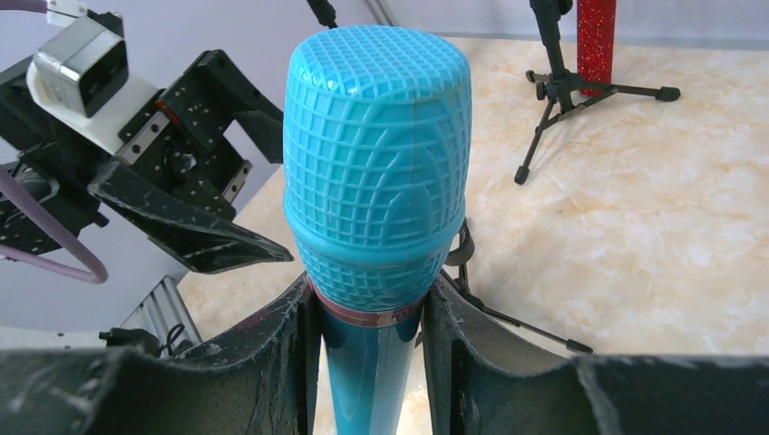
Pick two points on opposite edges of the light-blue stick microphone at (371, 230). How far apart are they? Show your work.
Physical size ≈ 3.8 cm
Edges: (292, 230), (458, 230)
Size in pixels = 458 - 292 = 166 px
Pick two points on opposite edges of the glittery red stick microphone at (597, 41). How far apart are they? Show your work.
Physical size ≈ 4.1 cm
Edges: (578, 41), (613, 41)
Size in pixels = 613 - 578 = 35 px
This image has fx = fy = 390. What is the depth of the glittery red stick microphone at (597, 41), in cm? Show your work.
Depth = focal length * physical size / size in pixels = 390 * 4.1 / 35 = 45.7 cm
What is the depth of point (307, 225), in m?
0.087
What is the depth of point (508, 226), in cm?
46.4
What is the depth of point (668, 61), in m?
0.475
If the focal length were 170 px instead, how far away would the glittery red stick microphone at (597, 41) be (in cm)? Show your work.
Depth = focal length * physical size / size in pixels = 170 * 4.1 / 35 = 19.9 cm
